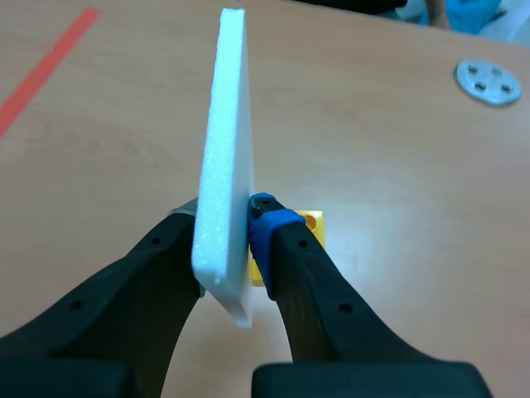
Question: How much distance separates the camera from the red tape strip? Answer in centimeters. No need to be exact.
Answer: 30

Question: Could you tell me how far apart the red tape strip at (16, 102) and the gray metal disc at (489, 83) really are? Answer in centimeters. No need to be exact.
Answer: 52

